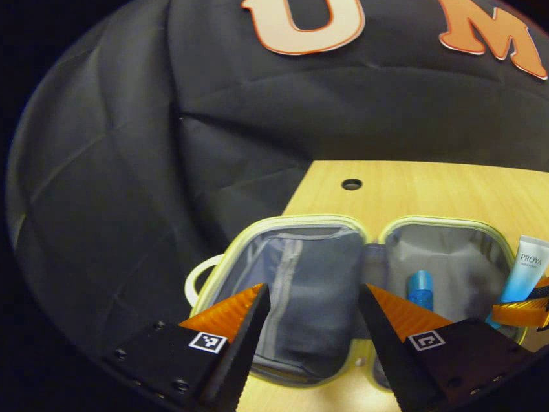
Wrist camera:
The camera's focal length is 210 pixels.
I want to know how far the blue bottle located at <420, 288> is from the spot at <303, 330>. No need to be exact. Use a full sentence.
The estimated distance from the spot at <303, 330> to the blue bottle located at <420, 288> is 17 cm.
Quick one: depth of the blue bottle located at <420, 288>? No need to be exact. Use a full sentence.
From the viewpoint of this photo, the blue bottle located at <420, 288> is 21 cm away.
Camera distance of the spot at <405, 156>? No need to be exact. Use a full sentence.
The spot at <405, 156> appears at a camera distance of 50 cm.
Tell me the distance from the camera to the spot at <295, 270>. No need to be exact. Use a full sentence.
The distance from the camera to the spot at <295, 270> is 31 cm.
